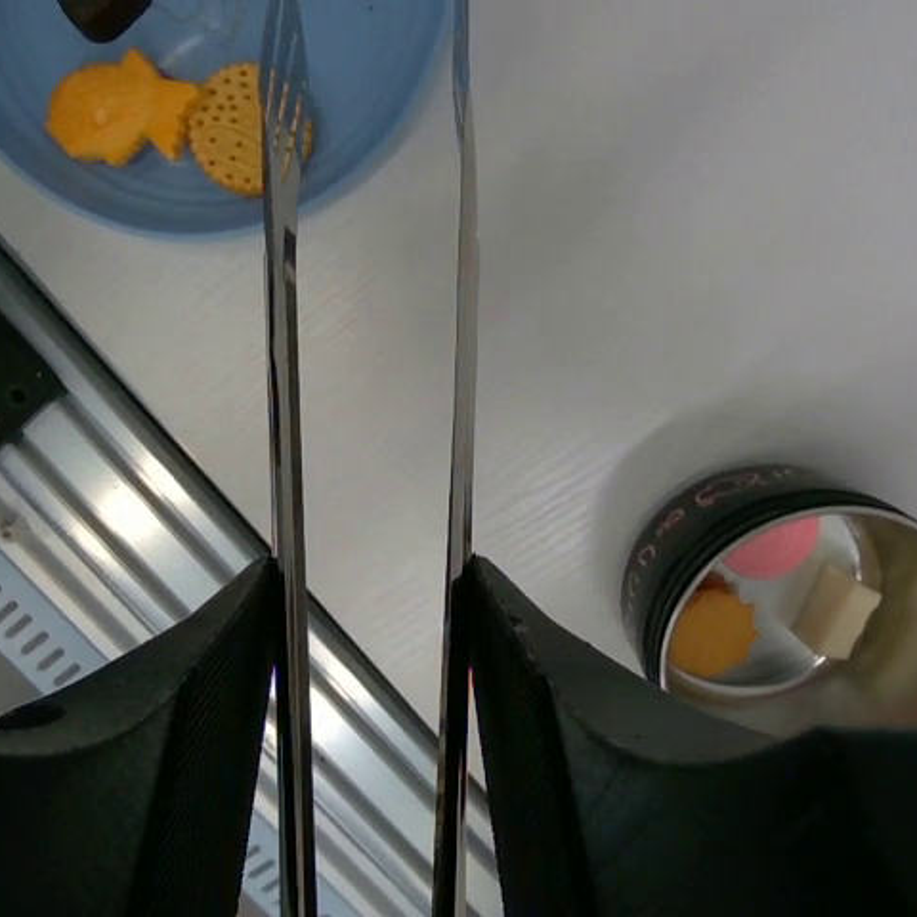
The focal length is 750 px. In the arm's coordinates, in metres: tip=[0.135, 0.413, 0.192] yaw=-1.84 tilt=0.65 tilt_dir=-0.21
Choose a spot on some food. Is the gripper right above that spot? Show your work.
Food: at (109, 106)
Going straight down, the gripper lands at: (391, 420)
Error right in the picture ≈ -0.106 m
Error up in the picture ≈ 0.120 m
Picture right, in the arm's axes = (cos(yaw), sin(yaw)) = (cos(-1.84), sin(-1.84)) = (-0.266, -0.964)
Picture up, in the arm's axes = (-sin(yaw), cos(yaw)) = (0.964, -0.266)
Move = error right × picture right + error up × picture up = -0.106 × (-0.266, -0.964) + 0.120 × (0.964, -0.266) = (0.144, 0.070) m
Target = tip + move = (0.135, 0.413) + (0.144, 0.070) = (0.279, 0.483) m
Length of the move = √(0.144² + 0.070²) = 0.160 m
Lined up (within 0.02 m)? 0.160 ≥ 0.02, so no
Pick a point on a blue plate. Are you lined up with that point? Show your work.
Blue plate: at (2, 52)
Going straight down, the gripper lands at: (391, 420)
Error right in the picture ≈ -0.150 m
Error up in the picture ≈ 0.142 m
Picture right, in the arm's axes = (cos(yaw), sin(yaw)) = (cos(-1.84), sin(-1.84)) = (-0.266, -0.964)
Picture up, in the arm's axes = (-sin(yaw), cos(yaw)) = (0.964, -0.266)
Move = error right × picture right + error up × picture up = -0.150 × (-0.266, -0.964) + 0.142 × (0.964, -0.266) = (0.177, 0.107) m
Target = tip + move = (0.135, 0.413) + (0.177, 0.107) = (0.312, 0.520) m
Length of the move = √(0.177² + 0.107²) = 0.207 m
Lined up (within 0.02 m)? 0.207 ≥ 0.02, so no
